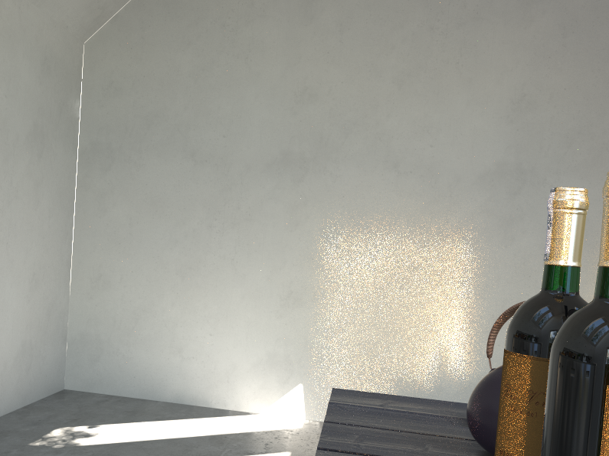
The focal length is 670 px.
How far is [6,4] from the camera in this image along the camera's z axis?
11.5ft

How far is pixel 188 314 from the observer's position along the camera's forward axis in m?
4.34

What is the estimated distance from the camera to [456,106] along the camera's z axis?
426cm

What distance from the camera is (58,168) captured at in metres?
4.18

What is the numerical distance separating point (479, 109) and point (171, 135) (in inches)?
76.0

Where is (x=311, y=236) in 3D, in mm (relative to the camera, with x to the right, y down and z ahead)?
(40, 54, 4300)

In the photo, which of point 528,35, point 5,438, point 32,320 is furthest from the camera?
point 528,35

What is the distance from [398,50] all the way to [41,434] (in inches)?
121

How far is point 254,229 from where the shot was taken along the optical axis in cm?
433

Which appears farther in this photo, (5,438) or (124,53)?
(124,53)

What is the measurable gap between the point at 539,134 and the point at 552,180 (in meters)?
0.28

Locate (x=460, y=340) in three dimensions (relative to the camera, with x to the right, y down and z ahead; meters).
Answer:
(0.94, 0.70, 4.19)

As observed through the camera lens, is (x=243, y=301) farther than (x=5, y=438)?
Yes

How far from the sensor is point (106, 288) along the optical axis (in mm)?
4405

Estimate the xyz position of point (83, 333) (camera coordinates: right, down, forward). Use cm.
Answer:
(-151, 72, 440)

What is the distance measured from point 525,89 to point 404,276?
1.32 metres

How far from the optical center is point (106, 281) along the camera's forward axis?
4.41m

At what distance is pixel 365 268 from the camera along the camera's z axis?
4.26 m

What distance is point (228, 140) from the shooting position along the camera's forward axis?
14.4 feet

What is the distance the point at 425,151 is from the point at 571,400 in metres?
3.82

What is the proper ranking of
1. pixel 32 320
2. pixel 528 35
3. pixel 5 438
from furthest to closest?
pixel 528 35 > pixel 32 320 > pixel 5 438

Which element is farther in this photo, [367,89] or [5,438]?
[367,89]

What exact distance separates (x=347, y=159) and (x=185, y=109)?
110cm
